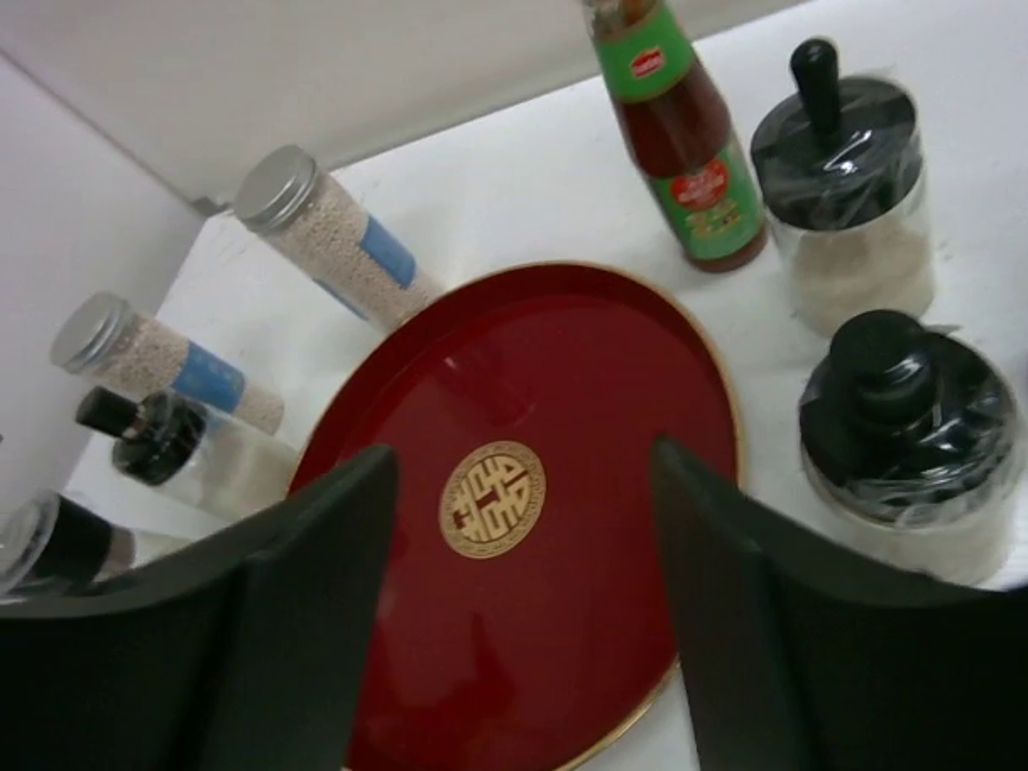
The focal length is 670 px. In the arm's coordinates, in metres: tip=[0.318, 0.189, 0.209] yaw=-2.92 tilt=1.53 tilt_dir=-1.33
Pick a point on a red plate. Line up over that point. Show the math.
Red plate: pixel (524, 394)
Going straight down, the gripper lands at: (751, 647)
Error right in the picture ≈ -0.106 m
Error up in the picture ≈ 0.162 m
Picture right, in the arm's axes = (cos(yaw), sin(yaw)) = (cos(-2.92), sin(-2.92)) = (-0.976, -0.220)
Picture up, in the arm's axes = (-sin(yaw), cos(yaw)) = (0.220, -0.976)
Move = error right × picture right + error up × picture up = -0.106 × (-0.976, -0.220) + 0.162 × (0.220, -0.976) = (0.139, -0.135) m
Target = tip + move = (0.318, 0.189) + (0.139, -0.135) = (0.457, 0.054) m
Length of the move = √(0.139² + (-0.135)²) = 0.194 m
Lined up before moving (within 0.02 m)? 0.194 ≥ 0.02, so no
